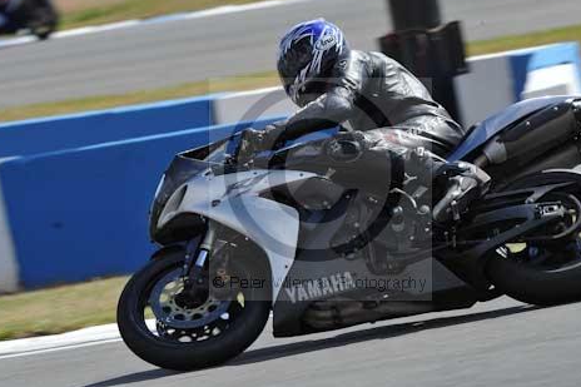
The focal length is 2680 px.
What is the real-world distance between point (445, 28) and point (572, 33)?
13128mm

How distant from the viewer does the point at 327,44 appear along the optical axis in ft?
39.8

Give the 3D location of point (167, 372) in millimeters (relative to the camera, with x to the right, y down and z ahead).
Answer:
(-559, 811, 12164)

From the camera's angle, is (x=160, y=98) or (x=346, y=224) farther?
(x=160, y=98)

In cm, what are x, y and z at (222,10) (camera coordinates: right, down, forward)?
(-108, -289, 4239)

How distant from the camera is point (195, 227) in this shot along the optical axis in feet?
40.0

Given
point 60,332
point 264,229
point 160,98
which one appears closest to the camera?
point 264,229

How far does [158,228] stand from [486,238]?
58.4 inches

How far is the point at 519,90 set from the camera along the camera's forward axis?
65.8 feet

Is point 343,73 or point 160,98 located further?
point 160,98

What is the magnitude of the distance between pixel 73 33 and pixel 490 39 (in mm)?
11833

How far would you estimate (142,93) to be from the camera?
32.5 metres

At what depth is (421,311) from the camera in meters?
12.2

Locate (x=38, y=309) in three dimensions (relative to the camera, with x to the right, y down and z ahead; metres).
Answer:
(-1.59, 0.73, 16.94)

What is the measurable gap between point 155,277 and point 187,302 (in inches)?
8.1

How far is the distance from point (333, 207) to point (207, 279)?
0.72m

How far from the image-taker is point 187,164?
12.2 meters

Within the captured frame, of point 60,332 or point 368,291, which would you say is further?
point 60,332

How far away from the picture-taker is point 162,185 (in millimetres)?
12187

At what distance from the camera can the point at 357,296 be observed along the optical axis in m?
12.0

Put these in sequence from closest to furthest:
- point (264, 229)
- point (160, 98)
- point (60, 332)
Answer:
point (264, 229), point (60, 332), point (160, 98)

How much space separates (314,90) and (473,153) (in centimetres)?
79

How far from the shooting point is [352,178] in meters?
12.0
